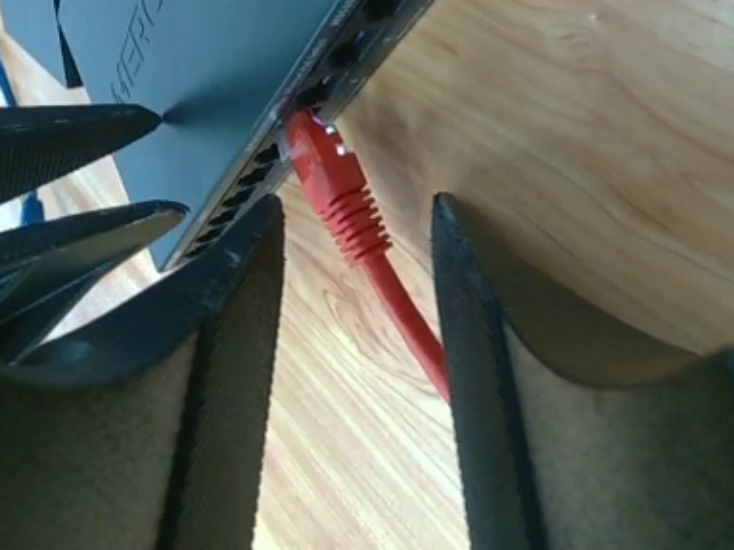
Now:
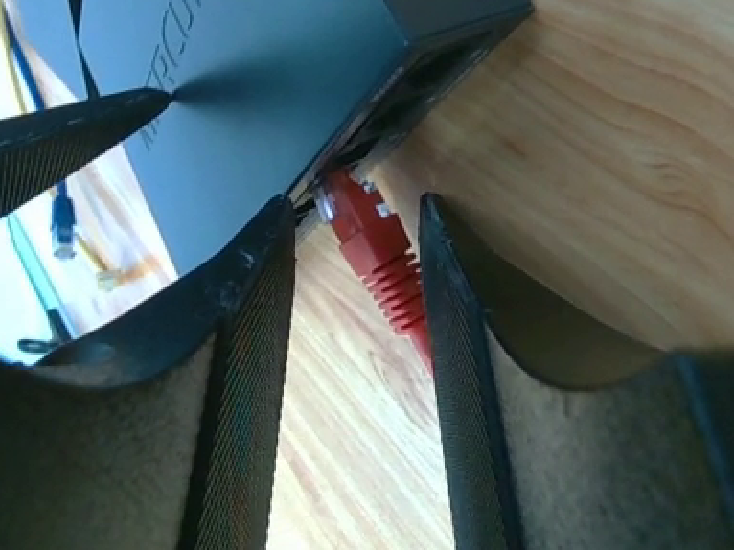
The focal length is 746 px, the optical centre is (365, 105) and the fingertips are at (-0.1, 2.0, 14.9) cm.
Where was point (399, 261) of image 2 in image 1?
[355, 194]
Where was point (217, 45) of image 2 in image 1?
out of view
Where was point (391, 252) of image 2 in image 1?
[347, 185]
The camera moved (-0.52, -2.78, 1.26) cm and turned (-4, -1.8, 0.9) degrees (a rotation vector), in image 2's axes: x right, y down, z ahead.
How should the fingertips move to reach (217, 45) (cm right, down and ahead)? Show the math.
Match in image 1: out of view, so can't triangulate
Depth ≈ 15.2 cm
Right of the camera = (x − centre x) × depth ÷ focal length = (217 − 365) × 15.2 ÷ 746 = -3.0 cm
Down from the camera = (y − centre y) × depth ÷ focal length = (45 − 105) × 15.2 ÷ 746 = -1.2 cm
Offset = (right, down, depth) − fingertips = (-3.0, -1.2, 15.2) − (-0.1, 2.0, 14.9) = (-2.9, -3.2, 0.3) cm
Between the fingers? no
